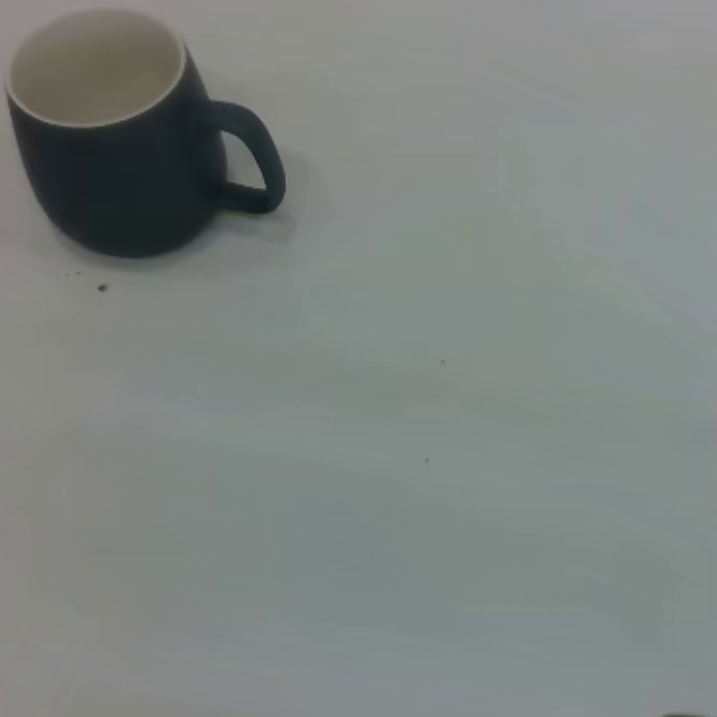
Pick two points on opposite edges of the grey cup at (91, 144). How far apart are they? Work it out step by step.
Actual span ≈ 9.2 cm
Opposite edges: (26, 171), (208, 97)
Span in pixels = √((208 - 26)² + (171 - 97)²) = 196 px
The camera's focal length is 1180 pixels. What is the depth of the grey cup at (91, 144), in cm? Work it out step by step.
Distance = focal length · actual span / span in pixels = 1180 · 9.2 / 196 = 55.4 cm
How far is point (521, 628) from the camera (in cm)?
49.0
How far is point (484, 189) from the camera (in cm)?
60.5
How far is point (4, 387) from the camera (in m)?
0.55
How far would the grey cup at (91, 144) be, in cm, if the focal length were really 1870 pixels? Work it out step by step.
Distance = focal length · actual span / span in pixels = 1870 · 9.2 / 196 = 87.8 cm
